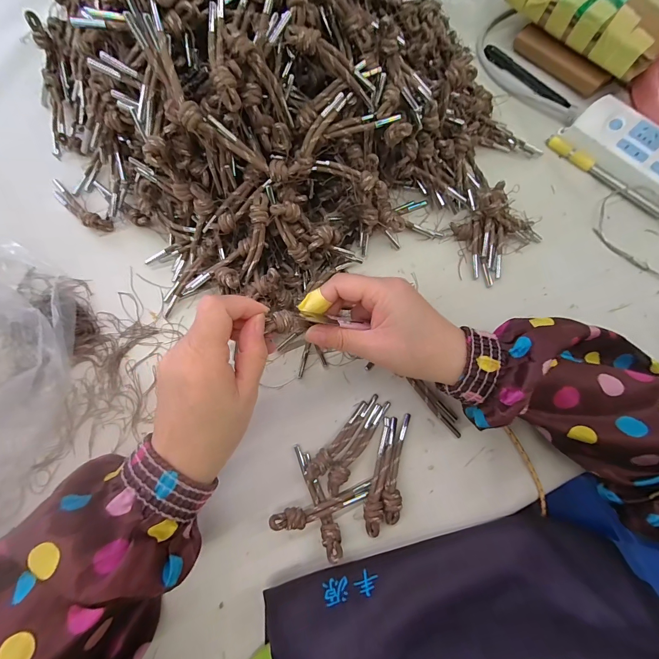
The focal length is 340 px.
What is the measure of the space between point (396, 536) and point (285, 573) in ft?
0.302

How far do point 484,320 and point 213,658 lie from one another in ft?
1.163

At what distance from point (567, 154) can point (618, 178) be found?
61mm

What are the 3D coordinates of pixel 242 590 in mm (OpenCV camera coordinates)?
(-67, 201, 263)

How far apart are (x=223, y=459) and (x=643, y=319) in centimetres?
40.4

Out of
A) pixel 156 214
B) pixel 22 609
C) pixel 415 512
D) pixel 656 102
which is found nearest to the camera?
pixel 22 609

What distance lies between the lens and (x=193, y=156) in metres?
0.281

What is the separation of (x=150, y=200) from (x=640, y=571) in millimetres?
594

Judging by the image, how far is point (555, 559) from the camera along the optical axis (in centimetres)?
24.1

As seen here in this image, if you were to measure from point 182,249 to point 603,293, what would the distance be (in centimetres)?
42.9

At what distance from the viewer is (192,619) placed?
0.258 m

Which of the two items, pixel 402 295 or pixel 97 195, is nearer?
pixel 402 295

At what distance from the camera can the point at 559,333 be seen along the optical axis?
0.777 feet

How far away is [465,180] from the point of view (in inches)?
14.35

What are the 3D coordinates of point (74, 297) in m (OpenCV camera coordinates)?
(-0.246, -0.031, 0.328)

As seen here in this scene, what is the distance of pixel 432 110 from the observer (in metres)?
0.313

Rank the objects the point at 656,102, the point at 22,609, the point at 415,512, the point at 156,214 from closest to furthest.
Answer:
the point at 22,609 < the point at 415,512 < the point at 156,214 < the point at 656,102

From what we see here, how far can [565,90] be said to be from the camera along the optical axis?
445 mm

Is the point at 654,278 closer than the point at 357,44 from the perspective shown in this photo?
No

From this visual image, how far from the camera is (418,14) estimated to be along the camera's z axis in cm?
33.0

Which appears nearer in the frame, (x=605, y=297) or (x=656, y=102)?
(x=605, y=297)

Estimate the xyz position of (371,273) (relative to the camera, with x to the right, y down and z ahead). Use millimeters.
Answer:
(44, -58, 355)

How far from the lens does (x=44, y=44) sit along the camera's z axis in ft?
1.170
